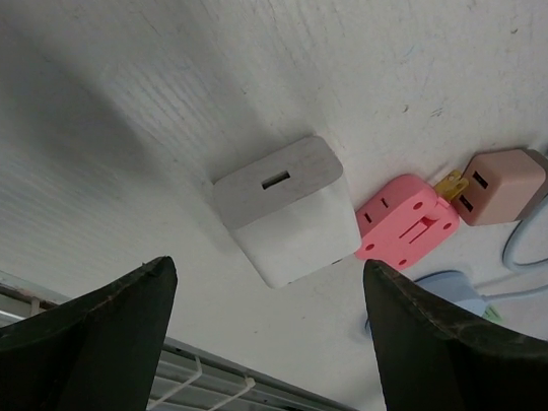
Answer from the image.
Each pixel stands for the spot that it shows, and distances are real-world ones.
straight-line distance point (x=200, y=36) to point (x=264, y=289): 165 millimetres.
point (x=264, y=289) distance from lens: 255 millimetres.
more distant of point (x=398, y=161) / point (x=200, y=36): Point (x=398, y=161).
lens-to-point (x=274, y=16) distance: 138 millimetres.
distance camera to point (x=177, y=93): 146 millimetres.
